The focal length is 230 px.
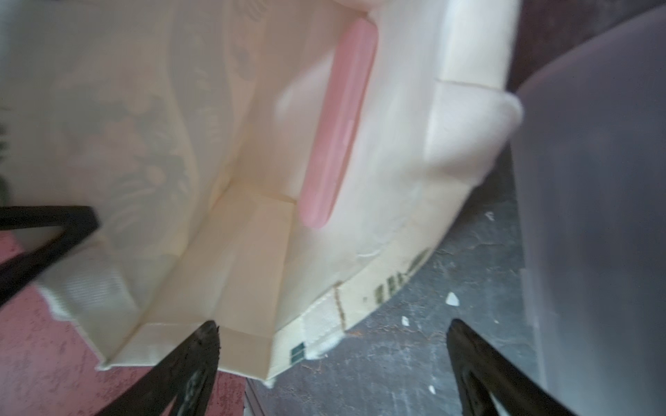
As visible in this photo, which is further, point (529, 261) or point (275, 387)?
point (275, 387)

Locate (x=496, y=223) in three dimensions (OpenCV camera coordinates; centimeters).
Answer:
(10.3, 1.1, 14.4)

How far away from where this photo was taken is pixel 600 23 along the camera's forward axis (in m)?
0.113

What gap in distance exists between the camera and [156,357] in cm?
17.6

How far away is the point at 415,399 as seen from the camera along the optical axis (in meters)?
0.182

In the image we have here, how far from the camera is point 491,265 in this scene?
144 mm

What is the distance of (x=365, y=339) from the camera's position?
0.777ft

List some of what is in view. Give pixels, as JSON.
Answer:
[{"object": "pink pencil case", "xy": [339, 126]}]

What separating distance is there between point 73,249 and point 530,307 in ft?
0.902

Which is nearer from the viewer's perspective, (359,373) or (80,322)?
(80,322)

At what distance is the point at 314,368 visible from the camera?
31.8 centimetres

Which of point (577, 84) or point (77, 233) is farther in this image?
point (77, 233)

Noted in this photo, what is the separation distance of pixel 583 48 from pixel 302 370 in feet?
1.364

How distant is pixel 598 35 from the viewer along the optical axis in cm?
11.3

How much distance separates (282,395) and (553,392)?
1.320 feet

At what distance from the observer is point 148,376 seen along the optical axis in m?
0.069

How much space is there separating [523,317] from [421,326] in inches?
2.83

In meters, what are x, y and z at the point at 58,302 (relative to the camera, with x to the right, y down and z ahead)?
(-0.168, 0.057, 0.144)
